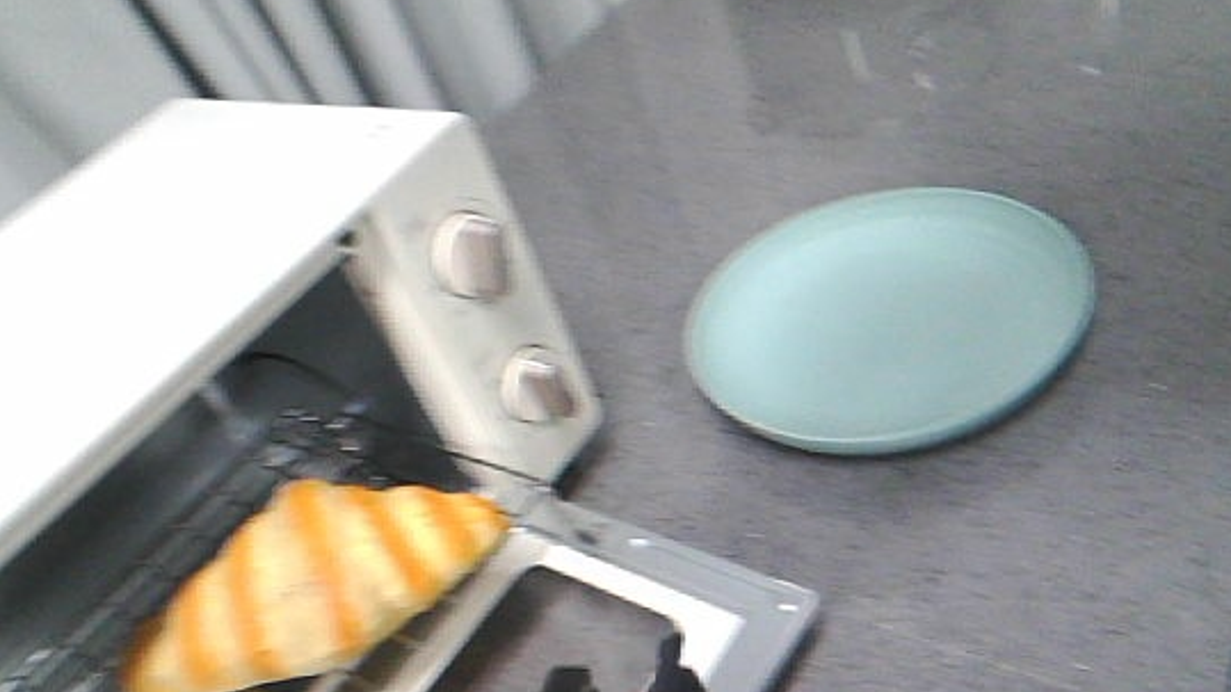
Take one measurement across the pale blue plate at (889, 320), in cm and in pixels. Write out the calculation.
Physical size ≈ 19.8 cm
Opposite edges: (685, 349), (1093, 295)
Apparent size = √((1093 − 685)² + (349 − 295)²) = 412 px
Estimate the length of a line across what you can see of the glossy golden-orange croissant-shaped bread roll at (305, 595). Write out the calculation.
Physical size ≈ 6.7 cm
Opposite edges: (242, 525), (358, 654)
Apparent size = √((358 − 242)² + (654 − 525)²) = 173 px
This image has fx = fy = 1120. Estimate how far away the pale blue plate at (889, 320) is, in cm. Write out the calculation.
Distance = focal length × physical size / apparent size = 1120 × 19.8 / 412 = 53.8 cm
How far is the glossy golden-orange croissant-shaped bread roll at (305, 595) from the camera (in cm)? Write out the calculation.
Distance = focal length × physical size / apparent size = 1120 × 6.7 / 173 = 43.4 cm
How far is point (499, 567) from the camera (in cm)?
49.7
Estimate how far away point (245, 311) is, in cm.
39.3
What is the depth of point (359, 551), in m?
0.418
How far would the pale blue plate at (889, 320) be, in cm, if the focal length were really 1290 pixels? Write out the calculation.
Distance = focal length × physical size / apparent size = 1290 × 19.8 / 412 = 62.0 cm
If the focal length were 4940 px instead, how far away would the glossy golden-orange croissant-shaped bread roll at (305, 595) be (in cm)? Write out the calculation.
Distance = focal length × physical size / apparent size = 4940 × 6.7 / 173 = 191.3 cm
